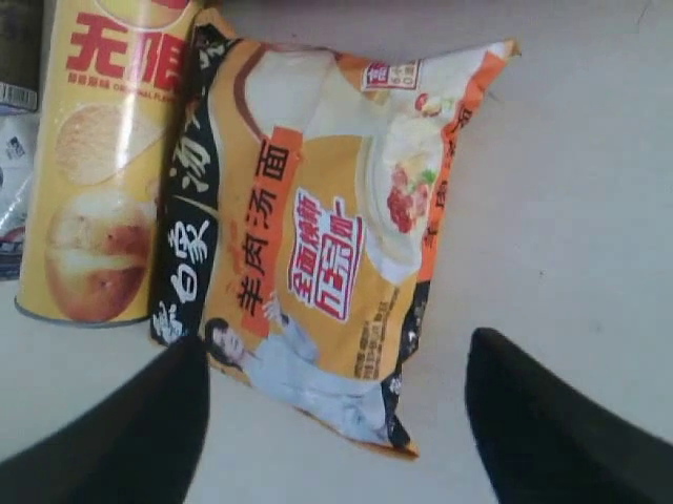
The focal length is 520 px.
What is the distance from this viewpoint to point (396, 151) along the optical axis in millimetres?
182

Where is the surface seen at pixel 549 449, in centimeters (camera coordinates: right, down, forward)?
(3.1, 3.2, 7.5)

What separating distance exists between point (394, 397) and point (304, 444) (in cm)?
7.9

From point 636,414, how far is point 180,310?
0.196 metres

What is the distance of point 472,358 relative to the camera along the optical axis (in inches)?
4.29

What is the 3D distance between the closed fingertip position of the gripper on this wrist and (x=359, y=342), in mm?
72

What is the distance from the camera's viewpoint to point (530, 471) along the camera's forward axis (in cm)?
8.2

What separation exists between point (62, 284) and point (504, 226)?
20.4 cm

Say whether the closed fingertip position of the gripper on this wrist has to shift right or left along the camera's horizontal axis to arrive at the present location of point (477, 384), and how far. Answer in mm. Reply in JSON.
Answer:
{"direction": "right", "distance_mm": 29}

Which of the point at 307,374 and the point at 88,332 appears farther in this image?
the point at 88,332

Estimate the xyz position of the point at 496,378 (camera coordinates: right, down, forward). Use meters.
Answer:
(0.030, 0.027, 0.095)

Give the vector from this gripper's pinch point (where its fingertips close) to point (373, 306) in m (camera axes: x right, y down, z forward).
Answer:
(0.015, -0.004, 0.070)

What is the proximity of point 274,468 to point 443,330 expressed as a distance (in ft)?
0.381

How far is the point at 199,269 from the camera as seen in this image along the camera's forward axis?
24.7 centimetres

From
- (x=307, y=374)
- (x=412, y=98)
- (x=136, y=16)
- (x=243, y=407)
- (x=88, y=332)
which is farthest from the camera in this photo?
(x=88, y=332)

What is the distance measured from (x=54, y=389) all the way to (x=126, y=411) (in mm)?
325

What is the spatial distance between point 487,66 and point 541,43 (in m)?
0.036

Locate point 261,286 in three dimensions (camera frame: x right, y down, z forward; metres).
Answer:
(-0.031, 0.023, 0.218)

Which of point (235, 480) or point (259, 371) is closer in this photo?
point (259, 371)

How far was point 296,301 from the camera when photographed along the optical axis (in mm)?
203

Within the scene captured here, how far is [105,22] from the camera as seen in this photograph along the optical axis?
23.8 cm

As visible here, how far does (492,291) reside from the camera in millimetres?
209

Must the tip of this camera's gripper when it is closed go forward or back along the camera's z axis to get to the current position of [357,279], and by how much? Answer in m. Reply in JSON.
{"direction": "forward", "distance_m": 0.072}

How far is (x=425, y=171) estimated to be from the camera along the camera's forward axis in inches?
7.27

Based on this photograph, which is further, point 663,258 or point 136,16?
point 136,16

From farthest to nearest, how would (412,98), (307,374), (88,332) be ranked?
(88,332) > (307,374) > (412,98)

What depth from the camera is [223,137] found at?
0.746 feet
